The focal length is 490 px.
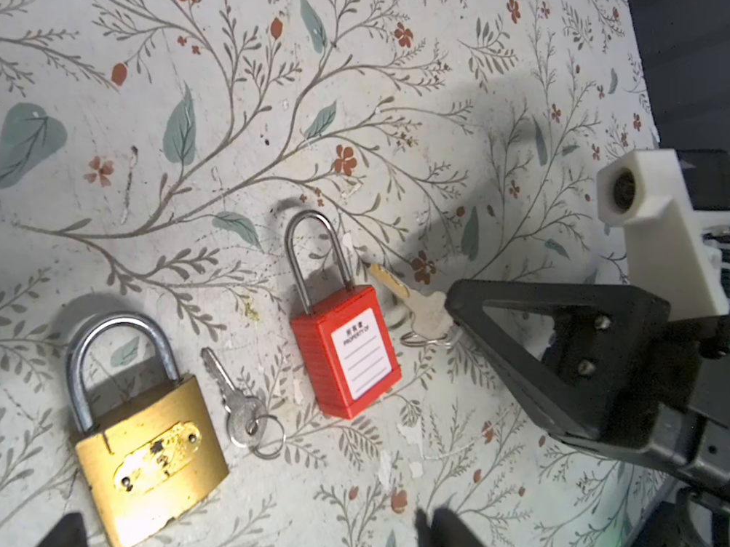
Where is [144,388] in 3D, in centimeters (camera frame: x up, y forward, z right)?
(-4.1, 17.4, -8.4)

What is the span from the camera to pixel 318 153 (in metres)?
0.242

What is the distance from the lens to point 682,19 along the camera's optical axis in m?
0.562

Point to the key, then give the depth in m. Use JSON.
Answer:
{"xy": [410, 299], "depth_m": 0.282}

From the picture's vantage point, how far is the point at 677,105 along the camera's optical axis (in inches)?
23.09

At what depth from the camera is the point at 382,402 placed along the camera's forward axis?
26.2cm

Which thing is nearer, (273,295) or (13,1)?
(13,1)

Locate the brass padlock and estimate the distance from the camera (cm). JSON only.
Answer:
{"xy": [153, 464], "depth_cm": 15.8}

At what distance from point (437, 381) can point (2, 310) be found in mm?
223

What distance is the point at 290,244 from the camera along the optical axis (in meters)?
0.214

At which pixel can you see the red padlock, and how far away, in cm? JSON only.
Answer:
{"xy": [346, 351], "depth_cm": 22.1}

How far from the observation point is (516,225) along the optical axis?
0.361 m

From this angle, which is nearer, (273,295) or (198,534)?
(198,534)

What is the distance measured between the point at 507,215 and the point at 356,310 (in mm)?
168

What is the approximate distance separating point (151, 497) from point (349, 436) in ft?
0.354

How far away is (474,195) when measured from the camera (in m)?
0.330

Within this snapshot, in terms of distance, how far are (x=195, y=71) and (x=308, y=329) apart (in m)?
0.114

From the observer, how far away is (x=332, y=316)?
216 millimetres

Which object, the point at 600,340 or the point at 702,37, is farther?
the point at 702,37

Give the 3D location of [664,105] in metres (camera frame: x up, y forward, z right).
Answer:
(0.165, 0.593, 0.299)
